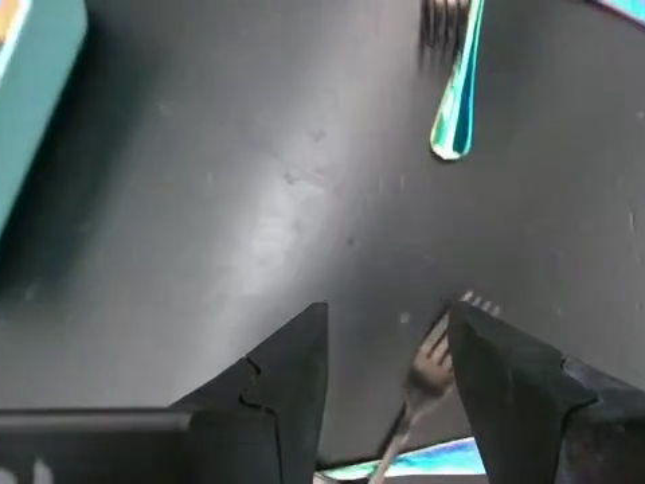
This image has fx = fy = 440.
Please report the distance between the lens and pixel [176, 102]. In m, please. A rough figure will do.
About 0.23 metres from the camera.

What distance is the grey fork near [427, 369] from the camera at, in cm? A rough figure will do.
21 centimetres or so.

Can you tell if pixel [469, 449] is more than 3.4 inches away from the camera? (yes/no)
Yes

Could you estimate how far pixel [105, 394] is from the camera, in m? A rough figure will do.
It's roughly 0.22 metres from the lens.

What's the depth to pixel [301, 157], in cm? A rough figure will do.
About 22 centimetres from the camera.

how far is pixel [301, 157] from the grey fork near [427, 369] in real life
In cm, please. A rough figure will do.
Looks like 12 centimetres.

